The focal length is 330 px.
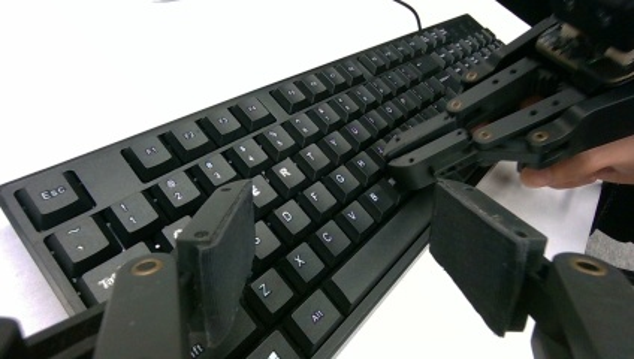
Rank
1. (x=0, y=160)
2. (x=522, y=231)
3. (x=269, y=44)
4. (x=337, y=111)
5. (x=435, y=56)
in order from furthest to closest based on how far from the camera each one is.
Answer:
(x=435, y=56) > (x=269, y=44) > (x=337, y=111) > (x=0, y=160) > (x=522, y=231)

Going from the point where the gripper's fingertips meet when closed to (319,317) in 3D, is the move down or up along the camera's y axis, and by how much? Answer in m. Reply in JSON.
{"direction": "down", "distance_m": 0.049}

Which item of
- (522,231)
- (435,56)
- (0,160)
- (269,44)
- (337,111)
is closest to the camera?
(522,231)

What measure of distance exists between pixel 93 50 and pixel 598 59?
0.872 feet

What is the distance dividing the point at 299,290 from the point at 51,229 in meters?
0.095

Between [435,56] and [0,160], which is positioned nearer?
[0,160]

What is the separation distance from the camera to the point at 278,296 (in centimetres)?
12.9

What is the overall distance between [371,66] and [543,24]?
10.4 cm

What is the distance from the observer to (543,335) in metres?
0.064

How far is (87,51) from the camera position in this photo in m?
0.186

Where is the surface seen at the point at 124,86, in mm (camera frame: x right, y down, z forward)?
(-108, -53, 182)

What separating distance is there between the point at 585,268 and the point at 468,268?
25mm

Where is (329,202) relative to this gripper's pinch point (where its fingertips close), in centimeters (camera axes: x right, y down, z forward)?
(-0.3, 0.4, 4.7)

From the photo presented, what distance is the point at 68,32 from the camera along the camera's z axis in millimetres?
189

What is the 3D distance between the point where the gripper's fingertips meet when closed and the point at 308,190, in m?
0.049

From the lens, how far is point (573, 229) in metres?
0.249

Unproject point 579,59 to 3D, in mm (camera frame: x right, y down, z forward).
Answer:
(125, -58, 154)

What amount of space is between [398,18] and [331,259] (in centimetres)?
29.2

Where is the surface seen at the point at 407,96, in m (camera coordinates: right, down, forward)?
(0.065, -0.060, 0.232)

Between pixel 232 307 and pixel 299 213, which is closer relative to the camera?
pixel 232 307

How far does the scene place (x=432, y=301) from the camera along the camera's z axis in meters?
0.174

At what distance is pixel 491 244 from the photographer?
7.4 centimetres

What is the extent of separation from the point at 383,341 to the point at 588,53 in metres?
0.169

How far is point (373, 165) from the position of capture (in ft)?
0.604

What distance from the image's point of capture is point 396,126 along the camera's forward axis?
21.8 cm

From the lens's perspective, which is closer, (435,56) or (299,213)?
(299,213)

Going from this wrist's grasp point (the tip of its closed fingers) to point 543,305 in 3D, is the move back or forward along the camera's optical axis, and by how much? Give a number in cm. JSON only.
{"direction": "back", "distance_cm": 4.9}
